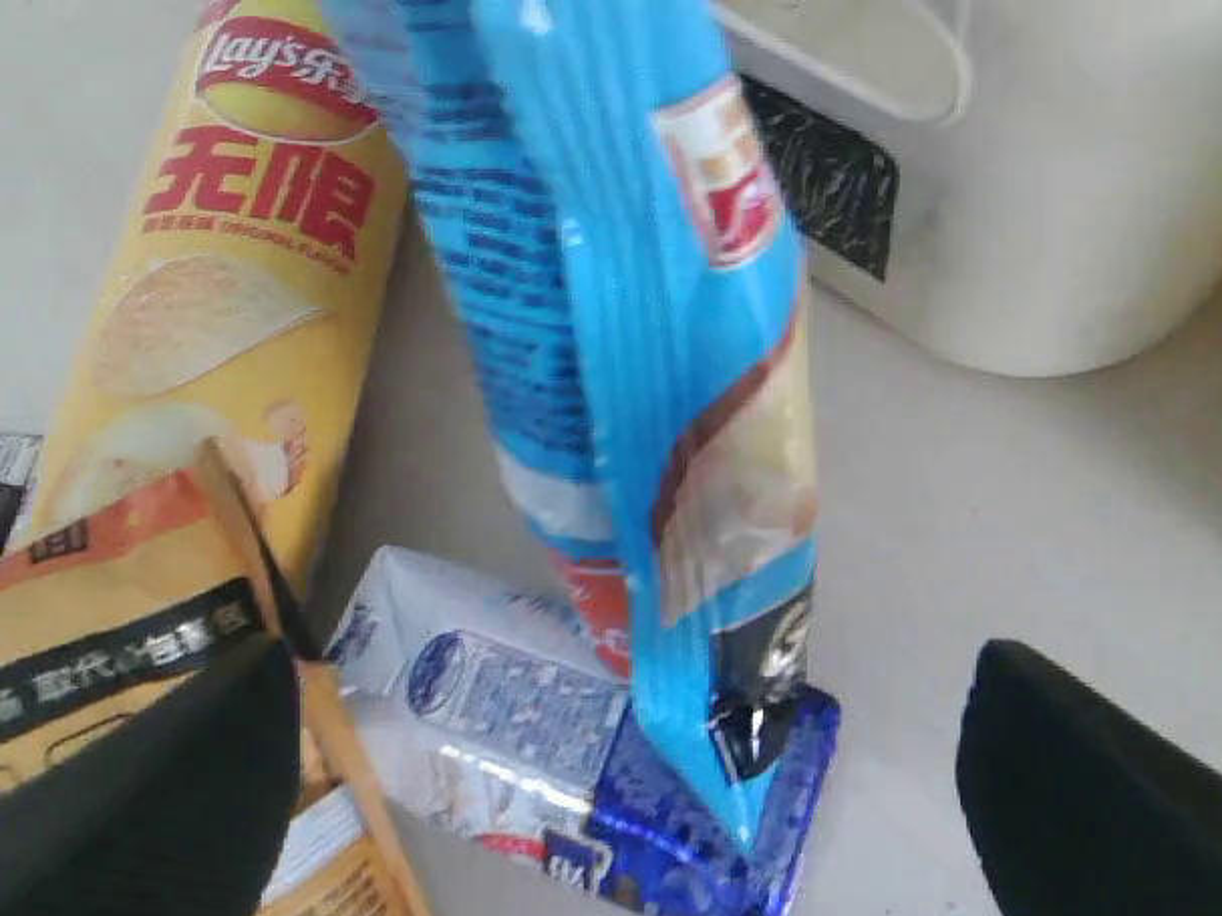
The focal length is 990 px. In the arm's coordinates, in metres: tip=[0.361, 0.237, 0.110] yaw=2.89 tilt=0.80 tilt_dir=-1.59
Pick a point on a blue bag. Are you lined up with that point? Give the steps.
Blue bag: at (606, 264)
Spot straight below the gripper: (696, 753)
Error right in the picture ~ 0.002 m
Error up in the picture ~ 0.044 m
Picture right, in the arm's axes = (cos(yaw), sin(yaw)) = (cos(2.89), sin(2.89)) = (-0.969, 0.249)
Picture up, in the arm's axes = (-sin(yaw), cos(yaw)) = (-0.249, -0.969)
Move = error right * picture right + error up * picture up = 0.002 * (-0.969, 0.249) + 0.044 * (-0.249, -0.969) = (-0.013, -0.042) m
Target = tip + move = (0.361, 0.237) + (-0.013, -0.042) = (0.348, 0.195) m
Length of the move = sqrt((-0.013)**2 + (-0.042)**2) = 0.044 m
Lined up (within 0.02 m)? 0.044 >= 0.02, so no
